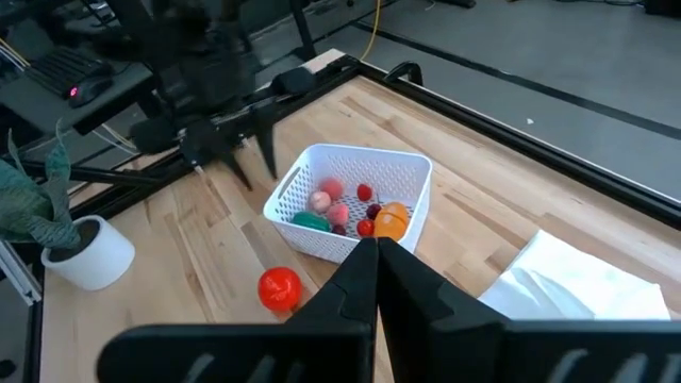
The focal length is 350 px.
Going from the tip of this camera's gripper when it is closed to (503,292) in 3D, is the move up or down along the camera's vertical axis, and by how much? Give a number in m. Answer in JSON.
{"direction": "down", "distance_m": 0.090}

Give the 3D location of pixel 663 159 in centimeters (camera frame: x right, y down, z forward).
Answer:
(141.9, -14.8, 153.8)

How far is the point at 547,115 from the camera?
1903mm

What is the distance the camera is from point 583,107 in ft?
6.178

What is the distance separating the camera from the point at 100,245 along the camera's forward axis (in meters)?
0.510

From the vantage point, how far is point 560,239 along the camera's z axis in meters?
0.410

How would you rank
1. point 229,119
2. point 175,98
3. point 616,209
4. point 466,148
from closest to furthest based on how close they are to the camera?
point 175,98, point 229,119, point 616,209, point 466,148

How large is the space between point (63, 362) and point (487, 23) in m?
3.232

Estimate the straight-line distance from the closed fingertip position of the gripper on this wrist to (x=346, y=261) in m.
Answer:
0.025

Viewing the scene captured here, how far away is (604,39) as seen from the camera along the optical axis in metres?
2.281

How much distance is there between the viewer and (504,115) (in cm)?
198.4

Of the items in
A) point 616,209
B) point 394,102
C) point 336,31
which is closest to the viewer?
point 616,209

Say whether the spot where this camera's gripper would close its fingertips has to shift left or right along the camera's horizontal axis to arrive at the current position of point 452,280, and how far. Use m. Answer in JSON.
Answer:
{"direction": "right", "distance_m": 0.117}

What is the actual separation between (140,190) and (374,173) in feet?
1.538

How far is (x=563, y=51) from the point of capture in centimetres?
229.5

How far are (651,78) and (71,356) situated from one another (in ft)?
8.791

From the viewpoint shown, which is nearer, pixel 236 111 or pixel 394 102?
pixel 236 111

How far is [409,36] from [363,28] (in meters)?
0.584

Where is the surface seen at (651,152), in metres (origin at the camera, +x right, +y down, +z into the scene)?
(1.401, -0.182, 1.576)

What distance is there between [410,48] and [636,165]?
1.843 m

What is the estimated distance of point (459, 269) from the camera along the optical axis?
0.424 meters

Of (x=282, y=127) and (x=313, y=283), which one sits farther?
(x=282, y=127)

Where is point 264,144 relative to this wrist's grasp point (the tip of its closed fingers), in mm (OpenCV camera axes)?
(-102, -71, 270)

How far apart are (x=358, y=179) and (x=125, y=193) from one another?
0.480 meters

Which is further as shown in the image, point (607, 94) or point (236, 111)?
point (607, 94)

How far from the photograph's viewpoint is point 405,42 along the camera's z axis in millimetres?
2922

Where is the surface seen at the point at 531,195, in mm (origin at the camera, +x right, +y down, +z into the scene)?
(253, 4, 474)
